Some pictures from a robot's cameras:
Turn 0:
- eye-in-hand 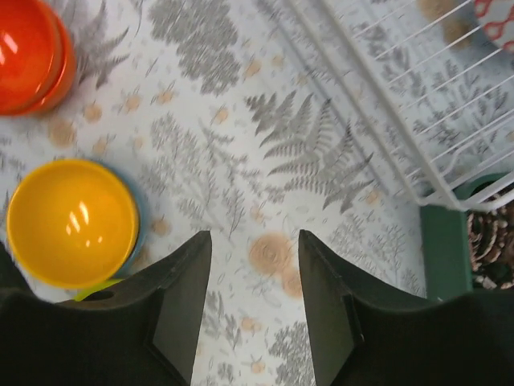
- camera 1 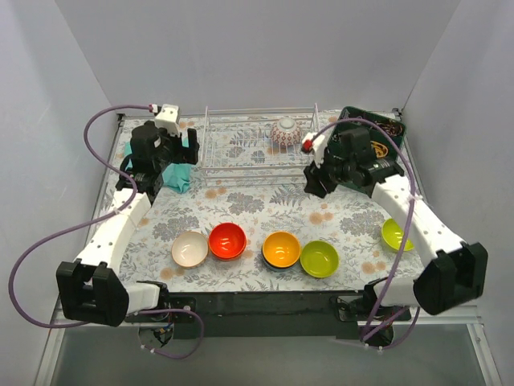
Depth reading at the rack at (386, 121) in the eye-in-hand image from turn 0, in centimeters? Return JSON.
{"answer_cm": 32.8}
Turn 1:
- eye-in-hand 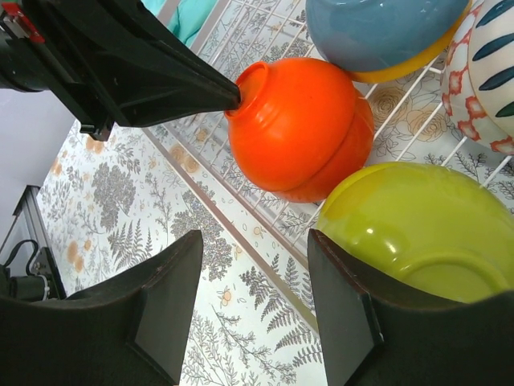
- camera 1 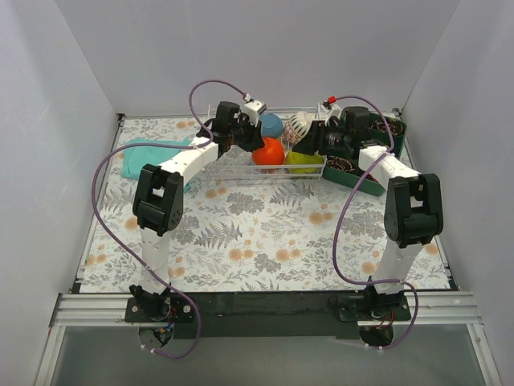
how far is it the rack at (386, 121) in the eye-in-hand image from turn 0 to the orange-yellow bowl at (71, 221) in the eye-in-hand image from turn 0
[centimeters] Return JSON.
{"answer_cm": 33.3}
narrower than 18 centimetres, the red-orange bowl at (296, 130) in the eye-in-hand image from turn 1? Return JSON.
{"answer": true}
